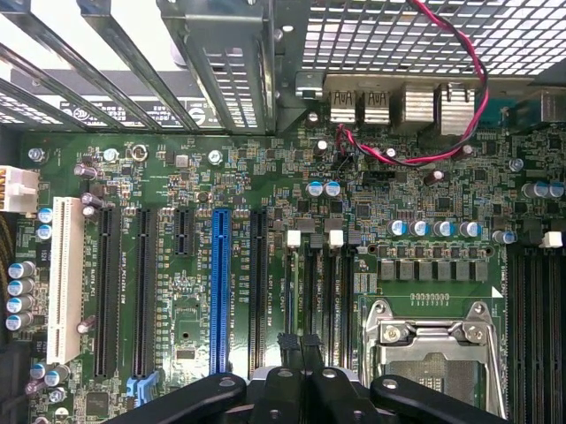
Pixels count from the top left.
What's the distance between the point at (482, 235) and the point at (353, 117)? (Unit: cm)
10.0 cm
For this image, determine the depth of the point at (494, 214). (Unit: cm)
19.5 cm
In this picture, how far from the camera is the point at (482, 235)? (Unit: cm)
19.5 cm
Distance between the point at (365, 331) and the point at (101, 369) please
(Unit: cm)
14.1 cm
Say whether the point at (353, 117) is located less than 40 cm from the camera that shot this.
Yes
